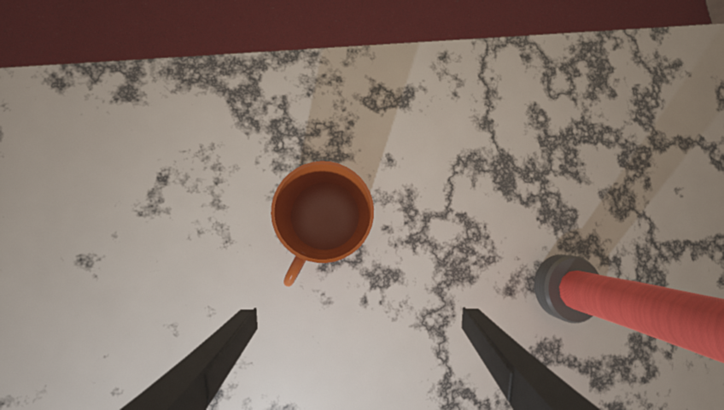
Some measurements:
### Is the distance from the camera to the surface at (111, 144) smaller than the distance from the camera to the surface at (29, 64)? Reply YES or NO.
YES

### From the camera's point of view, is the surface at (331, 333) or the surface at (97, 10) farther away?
the surface at (97, 10)

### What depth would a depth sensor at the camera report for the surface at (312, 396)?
about 11.7 inches

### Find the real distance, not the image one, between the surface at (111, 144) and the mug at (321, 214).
about 10.2 inches

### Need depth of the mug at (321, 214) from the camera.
about 12.3 inches

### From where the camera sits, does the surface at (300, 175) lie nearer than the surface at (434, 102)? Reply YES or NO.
YES

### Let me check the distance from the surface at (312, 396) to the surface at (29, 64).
about 74.3 inches

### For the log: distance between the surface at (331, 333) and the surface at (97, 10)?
about 73.3 inches

